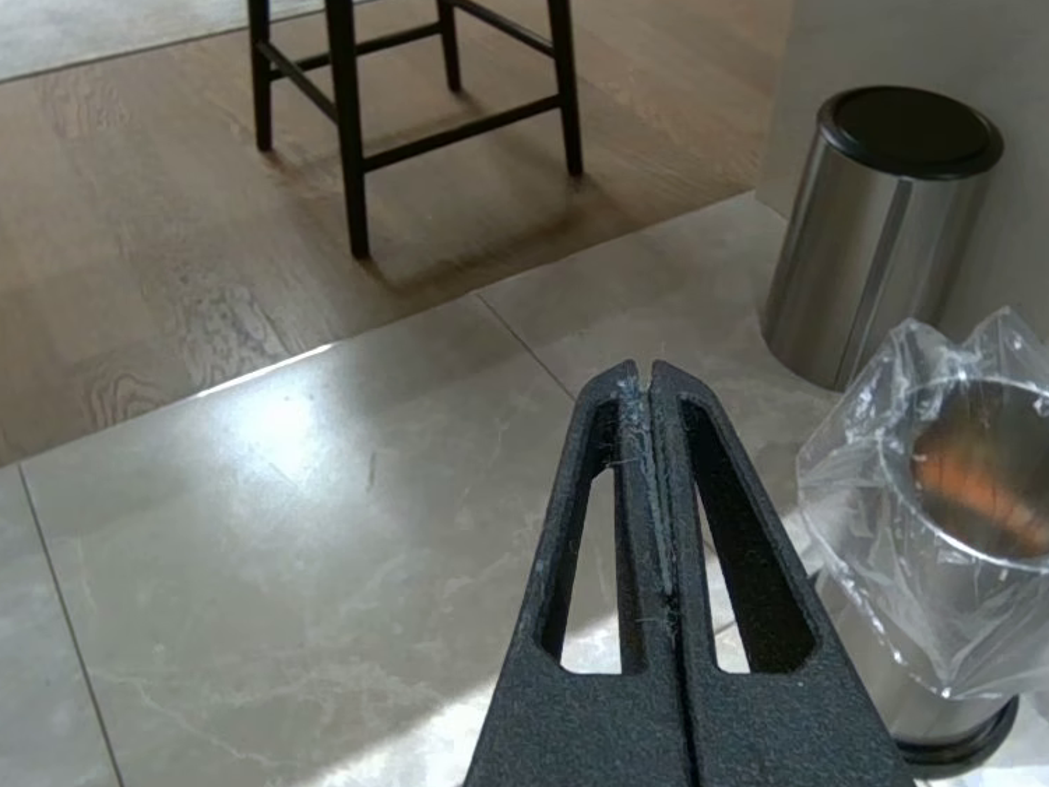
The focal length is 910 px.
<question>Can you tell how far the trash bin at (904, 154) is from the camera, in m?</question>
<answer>Approximately 0.980 m.</answer>
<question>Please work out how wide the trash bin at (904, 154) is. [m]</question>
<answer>I'd say 0.197 m.</answer>
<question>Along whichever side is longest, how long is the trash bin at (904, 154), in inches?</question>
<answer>Maybe 14.6 in.</answer>
